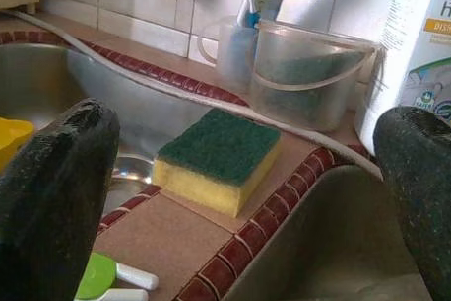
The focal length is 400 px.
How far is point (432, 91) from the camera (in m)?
0.323
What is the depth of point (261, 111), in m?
0.389
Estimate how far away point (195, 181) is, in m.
0.263
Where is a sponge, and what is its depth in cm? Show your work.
Location: (217, 163)
Endpoints: (171, 141), (263, 177)
Size in the image = sqrt((263 - 171)**2 + (177 - 141)**2) = 99 px
Real size ~ 7.1 cm
Depth = focal length * real size / size in the image = 400 * 7.1 / 99 = 28.7 cm
